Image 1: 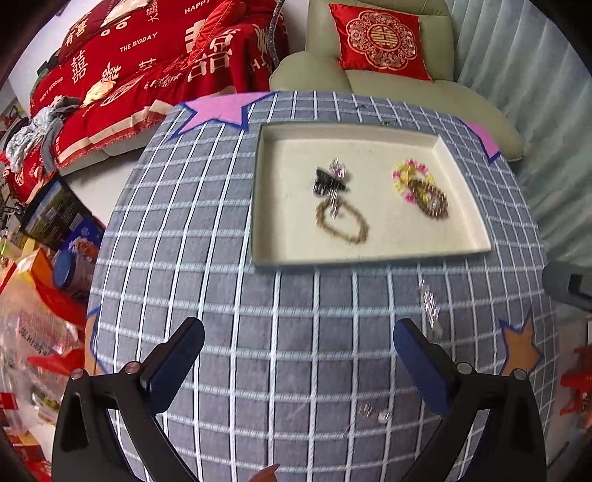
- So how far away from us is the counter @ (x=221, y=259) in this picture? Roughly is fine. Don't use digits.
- twenty-four centimetres
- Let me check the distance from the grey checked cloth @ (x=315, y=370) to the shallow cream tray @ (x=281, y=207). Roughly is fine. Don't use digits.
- eighteen centimetres
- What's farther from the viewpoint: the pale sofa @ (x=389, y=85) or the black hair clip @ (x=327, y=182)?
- the pale sofa
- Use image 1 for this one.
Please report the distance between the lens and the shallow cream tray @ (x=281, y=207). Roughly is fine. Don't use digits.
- twenty-six centimetres
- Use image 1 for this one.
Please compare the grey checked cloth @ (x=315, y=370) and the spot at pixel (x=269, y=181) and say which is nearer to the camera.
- the grey checked cloth @ (x=315, y=370)
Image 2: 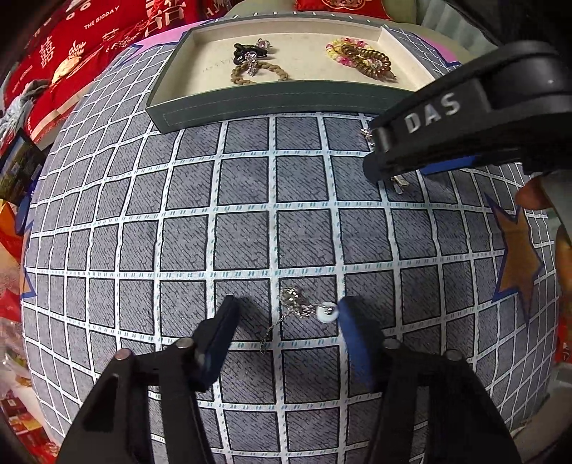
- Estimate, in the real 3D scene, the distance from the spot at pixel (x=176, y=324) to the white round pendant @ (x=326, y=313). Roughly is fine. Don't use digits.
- nine centimetres
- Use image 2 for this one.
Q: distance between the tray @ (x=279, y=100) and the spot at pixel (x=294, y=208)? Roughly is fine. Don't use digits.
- nine centimetres
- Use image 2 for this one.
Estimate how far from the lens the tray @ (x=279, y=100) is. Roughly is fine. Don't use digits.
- fourteen centimetres
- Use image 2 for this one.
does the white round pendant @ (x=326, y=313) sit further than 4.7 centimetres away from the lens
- yes
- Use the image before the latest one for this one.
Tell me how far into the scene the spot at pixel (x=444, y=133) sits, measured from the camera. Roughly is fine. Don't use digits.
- thirty-four centimetres
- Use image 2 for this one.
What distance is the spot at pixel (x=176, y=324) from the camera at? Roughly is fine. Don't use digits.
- eleven centimetres
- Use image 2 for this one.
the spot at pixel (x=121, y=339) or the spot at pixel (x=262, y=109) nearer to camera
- the spot at pixel (x=121, y=339)
